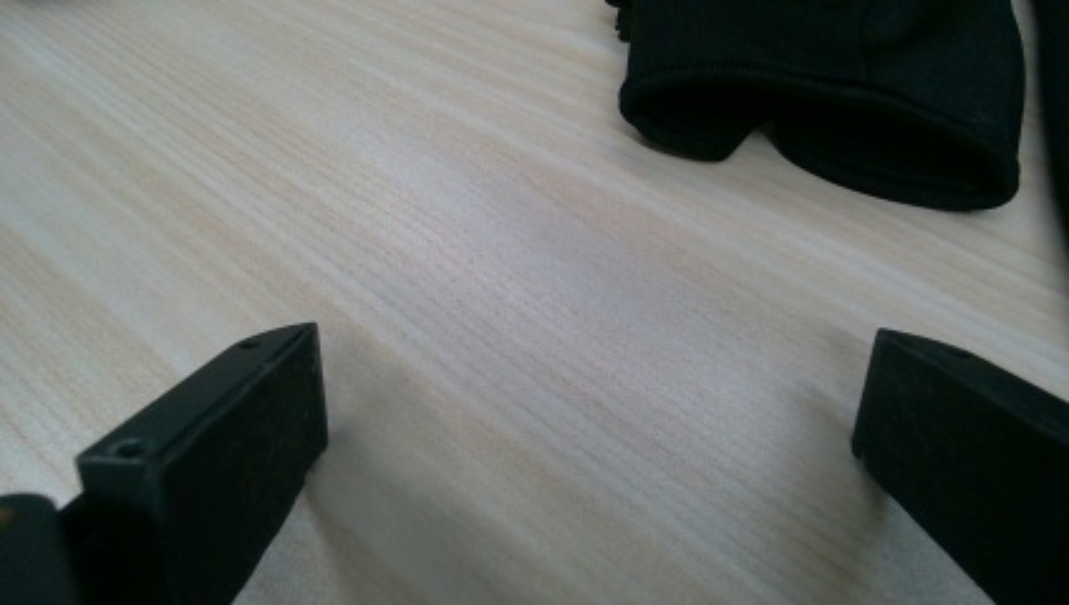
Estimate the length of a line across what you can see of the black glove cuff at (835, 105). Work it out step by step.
True size ≈ 8.4 cm
Edge pixels: (621, 105), (1022, 105)
Size in the image = 1022 - 621 = 401 px
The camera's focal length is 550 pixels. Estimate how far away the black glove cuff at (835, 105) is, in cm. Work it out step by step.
Depth = focal length × true size / size in the image = 550 × 8.4 / 401 = 11.5 cm
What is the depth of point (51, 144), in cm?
12.9
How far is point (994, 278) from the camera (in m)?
0.111
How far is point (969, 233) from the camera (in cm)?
11.6
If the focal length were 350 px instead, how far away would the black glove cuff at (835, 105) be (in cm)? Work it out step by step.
Depth = focal length × true size / size in the image = 350 × 8.4 / 401 = 7.3 cm
